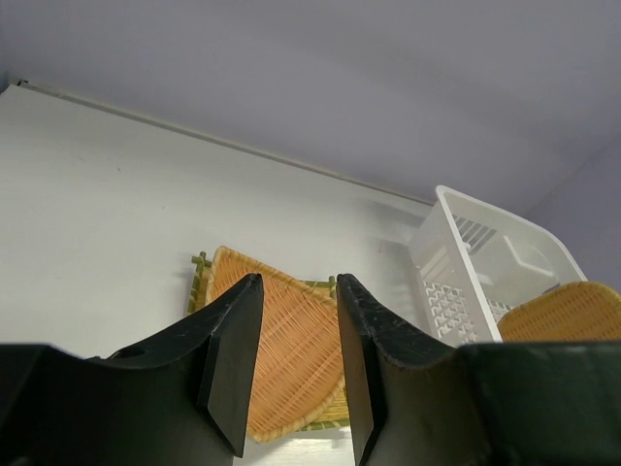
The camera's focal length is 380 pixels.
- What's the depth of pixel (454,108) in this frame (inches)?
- The depth is 30.7 inches.
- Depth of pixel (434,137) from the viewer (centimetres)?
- Roughly 82.7 centimetres from the viewpoint.
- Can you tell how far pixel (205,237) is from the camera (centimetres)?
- Approximately 56.1 centimetres.
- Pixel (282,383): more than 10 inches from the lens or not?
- Yes
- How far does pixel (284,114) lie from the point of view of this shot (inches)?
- Approximately 29.3 inches.
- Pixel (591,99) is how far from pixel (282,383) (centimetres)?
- Roughly 85.4 centimetres in a straight line.
